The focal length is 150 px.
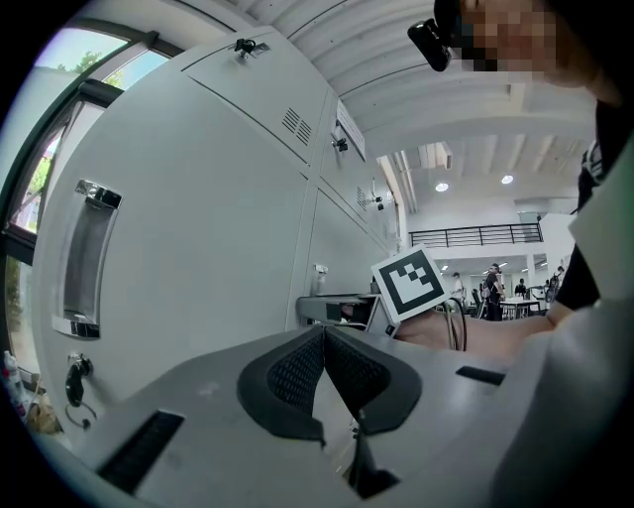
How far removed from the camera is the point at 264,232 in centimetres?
17.9

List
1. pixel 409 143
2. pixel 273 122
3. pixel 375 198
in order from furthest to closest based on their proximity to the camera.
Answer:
pixel 409 143, pixel 375 198, pixel 273 122

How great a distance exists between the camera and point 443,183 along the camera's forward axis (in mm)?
4314

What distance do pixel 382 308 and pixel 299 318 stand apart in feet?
0.433

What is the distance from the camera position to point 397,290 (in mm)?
139

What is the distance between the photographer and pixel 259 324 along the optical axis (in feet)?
0.542

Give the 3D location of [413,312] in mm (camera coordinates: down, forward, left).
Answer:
(56, 127, -91)

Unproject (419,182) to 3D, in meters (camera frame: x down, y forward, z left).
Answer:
(-2.675, 4.666, -3.707)

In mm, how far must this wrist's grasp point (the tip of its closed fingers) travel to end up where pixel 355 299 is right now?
74

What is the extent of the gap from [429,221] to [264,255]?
692.5 centimetres

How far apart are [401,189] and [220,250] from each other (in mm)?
6243

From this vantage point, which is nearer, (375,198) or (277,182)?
(277,182)

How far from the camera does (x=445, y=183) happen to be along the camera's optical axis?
13.985 ft

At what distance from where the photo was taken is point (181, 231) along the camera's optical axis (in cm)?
10.2

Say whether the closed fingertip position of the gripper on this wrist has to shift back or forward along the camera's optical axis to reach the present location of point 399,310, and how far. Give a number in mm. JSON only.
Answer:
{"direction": "forward", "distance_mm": 22}

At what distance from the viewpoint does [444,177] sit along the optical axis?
406.9 centimetres

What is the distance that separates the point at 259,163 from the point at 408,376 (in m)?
0.239

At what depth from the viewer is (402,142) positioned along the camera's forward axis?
122.4 cm

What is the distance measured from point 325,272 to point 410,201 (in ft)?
22.366

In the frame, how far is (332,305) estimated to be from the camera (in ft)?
0.624

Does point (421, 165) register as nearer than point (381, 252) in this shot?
No

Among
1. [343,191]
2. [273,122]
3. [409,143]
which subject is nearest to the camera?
[273,122]

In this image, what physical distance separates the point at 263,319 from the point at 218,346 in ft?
0.199

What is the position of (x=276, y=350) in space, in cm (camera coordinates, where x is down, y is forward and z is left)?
(4.8, 6.6, 2.1)

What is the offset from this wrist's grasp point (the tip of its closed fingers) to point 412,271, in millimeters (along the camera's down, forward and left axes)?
(-36, 29, -87)

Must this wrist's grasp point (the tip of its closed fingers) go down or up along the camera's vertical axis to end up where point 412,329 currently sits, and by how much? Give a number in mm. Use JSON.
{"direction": "down", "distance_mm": 32}

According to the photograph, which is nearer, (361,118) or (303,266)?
(303,266)
